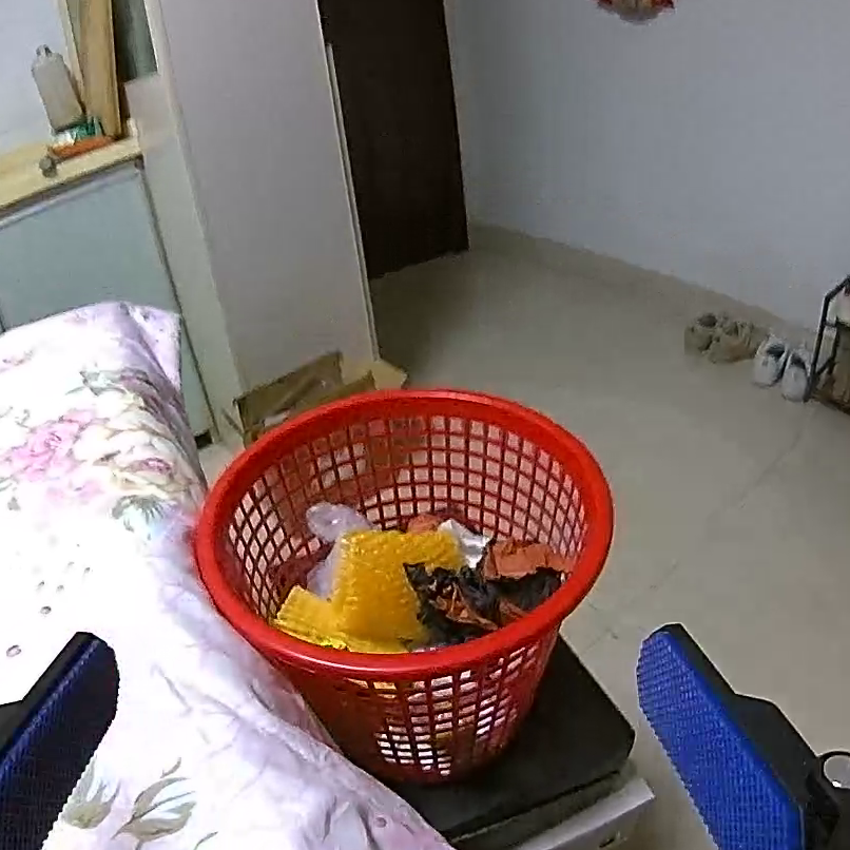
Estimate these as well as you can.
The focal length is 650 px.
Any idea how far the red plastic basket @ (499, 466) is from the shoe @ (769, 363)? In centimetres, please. 146.7
